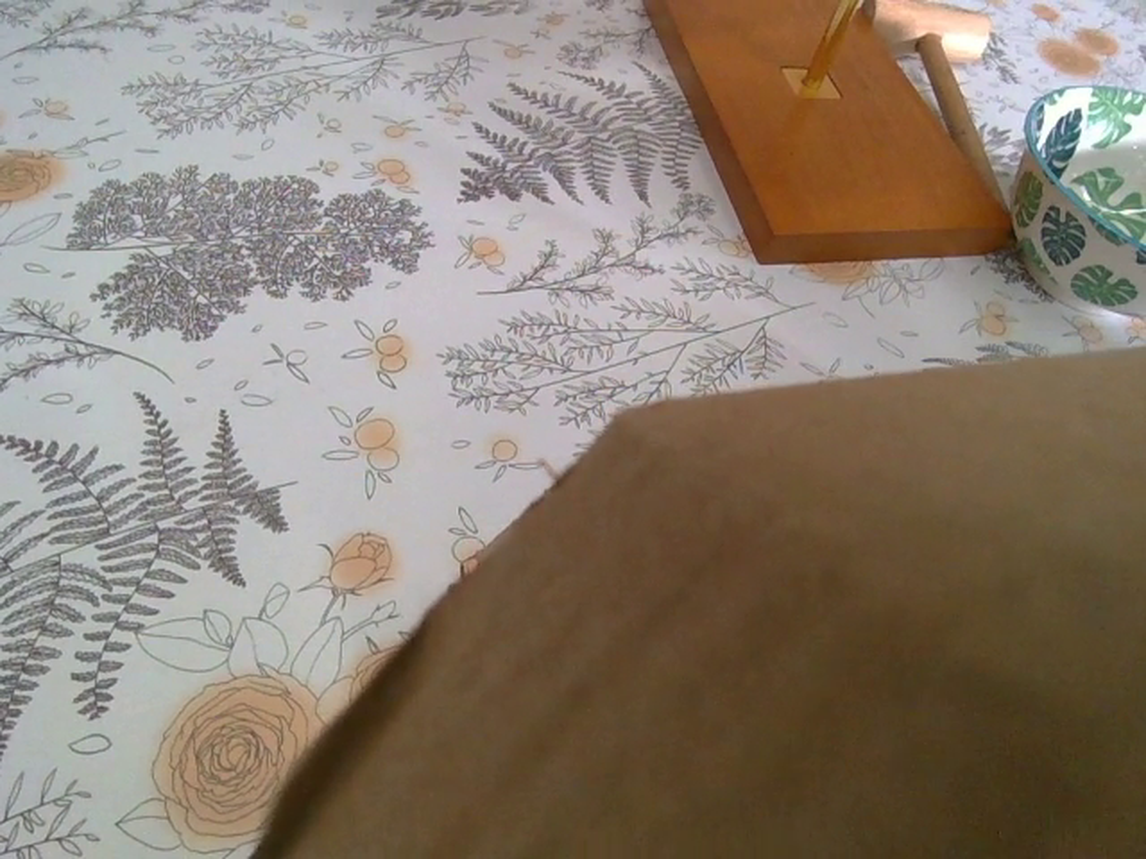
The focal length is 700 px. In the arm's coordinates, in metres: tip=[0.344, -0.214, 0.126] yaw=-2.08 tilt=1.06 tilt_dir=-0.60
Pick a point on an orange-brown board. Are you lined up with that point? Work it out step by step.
Orange-brown board: at (856, 174)
Going straight down, the gripper lands at: (527, 791)
Offset right in the image: about 0.139 m
Offset up in the image: about 0.247 m
Image right, in the arm's axes = (cos(yaw), sin(yaw)) = (cos(-2.08), sin(-2.08)) = (-0.487, -0.873)
Image up, in the arm's axes = (-sin(yaw), cos(yaw)) = (0.873, -0.487)
Move = offset right * image right + offset up * image up = 0.139 * (-0.487, -0.873) + 0.247 * (0.873, -0.487) = (0.148, -0.242) m
Target = tip + move = (0.344, -0.214) + (0.148, -0.242) = (0.492, -0.456) m
Distance to move = sqrt(0.148^2 + (-0.242)^2) = 0.284 m
Lined up (within 0.02 m)? 0.284 >= 0.02, so no
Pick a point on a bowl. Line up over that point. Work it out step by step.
Bowl: at (1100, 219)
Going straight down, the gripper lands at: (527, 791)
Offset right in the image: about 0.205 m
Offset up in the image: about 0.185 m
Image right, in the arm's axes = (cos(yaw), sin(yaw)) = (cos(-2.08), sin(-2.08)) = (-0.487, -0.873)
Image up, in the arm's axes = (-sin(yaw), cos(yaw)) = (0.873, -0.487)
Move = offset right * image right + offset up * image up = 0.205 * (-0.487, -0.873) + 0.185 * (0.873, -0.487) = (0.062, -0.269) m
Target = tip + move = (0.344, -0.214) + (0.062, -0.269) = (0.406, -0.483) m
Distance to move = sqrt(0.062^2 + (-0.269)^2) = 0.276 m
Lined up before the move (within 0.02 m)? 0.276 >= 0.02, so no
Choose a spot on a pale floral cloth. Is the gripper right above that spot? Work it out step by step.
Pale floral cloth: at (344, 260)
Going straight down, the gripper lands at: (527, 791)
Offset right in the image: about -0.077 m
Offset up in the image: about 0.180 m
Image right, in the arm's axes = (cos(yaw), sin(yaw)) = (cos(-2.08), sin(-2.08)) = (-0.487, -0.873)
Image up, in the arm's axes = (-sin(yaw), cos(yaw)) = (0.873, -0.487)
Move = offset right * image right + offset up * image up = -0.077 * (-0.487, -0.873) + 0.180 * (0.873, -0.487) = (0.195, -0.020) m
Target = tip + move = (0.344, -0.214) + (0.195, -0.020) = (0.539, -0.234) m
Distance to move = sqrt(0.195^2 + (-0.020)^2) = 0.196 m
Lined up (within 0.02 m)? 0.196 >= 0.02, so no
